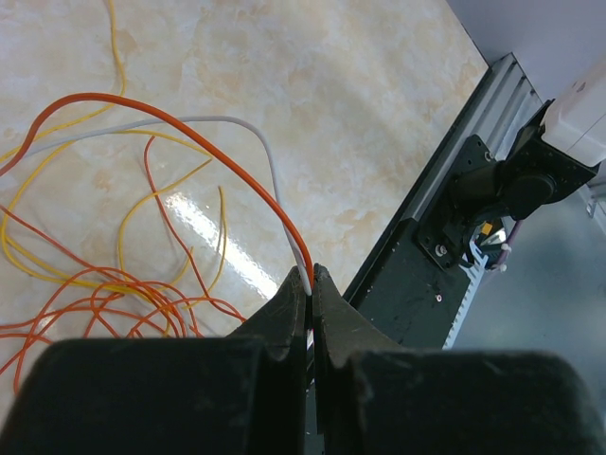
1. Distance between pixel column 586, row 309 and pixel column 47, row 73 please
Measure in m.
roughly 0.746 metres
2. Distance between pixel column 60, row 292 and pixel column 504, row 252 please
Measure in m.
roughly 0.487 metres
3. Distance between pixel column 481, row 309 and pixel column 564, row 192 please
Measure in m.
roughly 0.175 metres
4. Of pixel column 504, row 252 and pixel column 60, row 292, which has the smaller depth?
pixel column 60, row 292
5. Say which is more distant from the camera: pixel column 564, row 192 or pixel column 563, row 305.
pixel column 563, row 305
